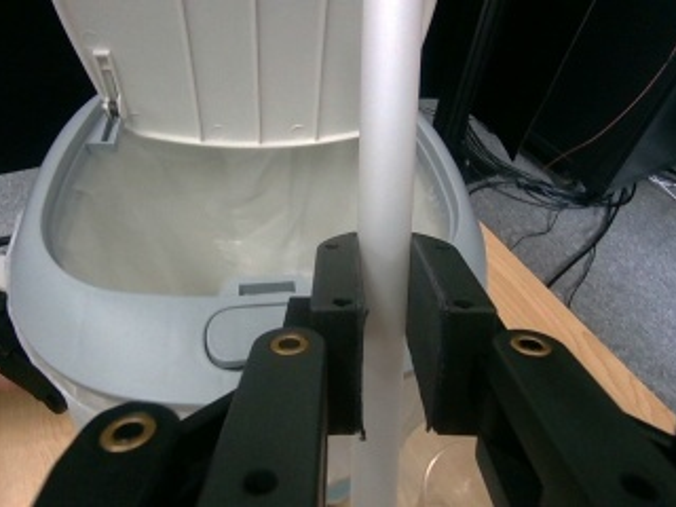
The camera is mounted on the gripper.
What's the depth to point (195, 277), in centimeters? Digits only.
34.8

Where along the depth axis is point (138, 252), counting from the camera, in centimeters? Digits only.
28.6

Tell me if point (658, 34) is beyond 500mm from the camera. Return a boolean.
true

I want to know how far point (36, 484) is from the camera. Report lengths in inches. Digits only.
13.1

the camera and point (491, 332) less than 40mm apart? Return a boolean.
false

